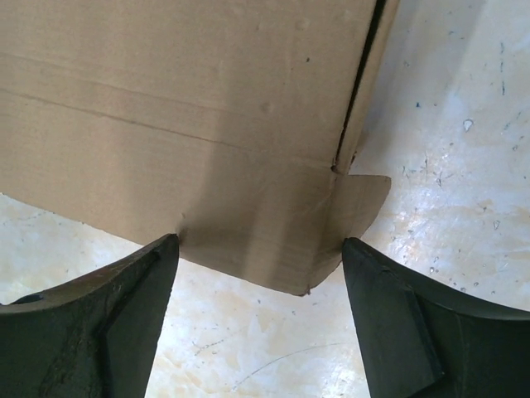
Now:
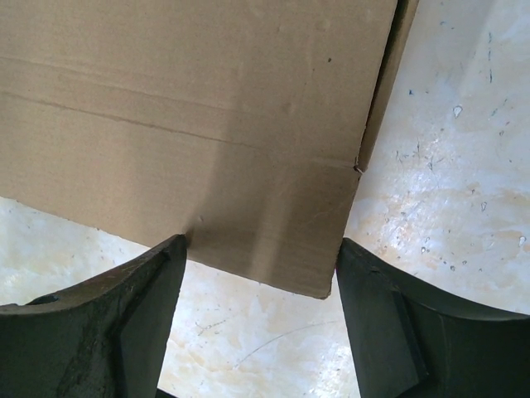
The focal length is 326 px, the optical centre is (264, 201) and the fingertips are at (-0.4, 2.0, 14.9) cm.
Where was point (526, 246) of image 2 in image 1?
out of view
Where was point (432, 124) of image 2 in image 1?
[441, 138]
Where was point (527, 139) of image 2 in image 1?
out of view
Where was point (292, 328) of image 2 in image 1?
[293, 350]
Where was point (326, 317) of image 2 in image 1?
[328, 339]
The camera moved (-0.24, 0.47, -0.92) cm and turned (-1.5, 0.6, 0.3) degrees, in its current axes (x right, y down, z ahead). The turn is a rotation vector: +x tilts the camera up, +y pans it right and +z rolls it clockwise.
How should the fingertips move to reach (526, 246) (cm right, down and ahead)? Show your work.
Same point in image 1: out of view, so can't triangulate
Depth by eye ≈ 18.5 cm
Right of the camera ≈ 15.1 cm
Down from the camera ≈ 2.6 cm
Offset = (right, down, depth) - fingertips = (15.1, 2.6, 18.5) - (-0.4, 2.0, 14.9) = (15.5, 0.6, 3.6) cm
Would closing now pinch that exact spot? no
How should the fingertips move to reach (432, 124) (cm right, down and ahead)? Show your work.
Same point in image 1: (441, 138)
Lens distortion: small
Corrected for the turn = (441, 138) rotated by (1.5, -0.6, -0.3) degrees = (437, 129)
Parallax in x = 437 - 432 = 5 px, too small to triangulate
Depth by eye ≈ 17.7 cm
Right of the camera = (x - centre x) × depth / focal length = (432 - 264) × 17.7 / 326 = 9.1 cm
Down from the camera = (y - centre y) × depth / focal length = (124 - 201) × 17.7 / 326 = -4.2 cm
Offset = (right, down, depth) - fingertips = (9.1, -4.2, 17.7) - (-0.4, 2.0, 14.9) = (9.5, -6.2, 2.8) cm
Would closing now pinch that exact spot? no
